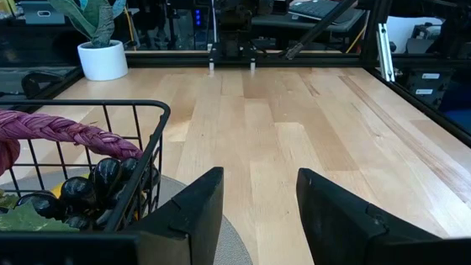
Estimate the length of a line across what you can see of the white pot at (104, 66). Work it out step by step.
Actual size ≈ 10.7 cm
Opposite edges: (82, 65), (124, 55)
Size in pixels = √((124 − 82)² + (65 − 55)²) = 43 px
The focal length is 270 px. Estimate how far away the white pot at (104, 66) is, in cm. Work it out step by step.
Distance from the camera = focal length × actual size / size in pixels = 270 × 10.7 / 43 = 67.2 cm
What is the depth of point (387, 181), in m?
0.356
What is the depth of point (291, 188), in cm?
34.4
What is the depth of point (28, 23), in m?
2.651
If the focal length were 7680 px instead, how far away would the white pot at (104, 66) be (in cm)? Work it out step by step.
Distance from the camera = focal length × actual size / size in pixels = 7680 × 10.7 / 43 = 1911.1 cm
